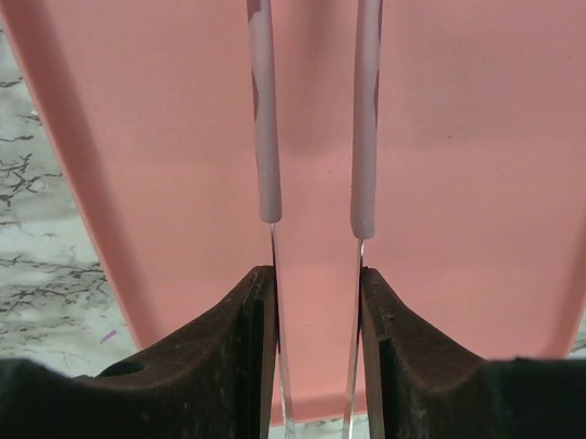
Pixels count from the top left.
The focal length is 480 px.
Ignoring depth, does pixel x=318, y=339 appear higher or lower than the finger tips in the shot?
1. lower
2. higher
1
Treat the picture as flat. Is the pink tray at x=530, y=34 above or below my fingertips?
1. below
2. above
2
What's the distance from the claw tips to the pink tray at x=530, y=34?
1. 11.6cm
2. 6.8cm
1
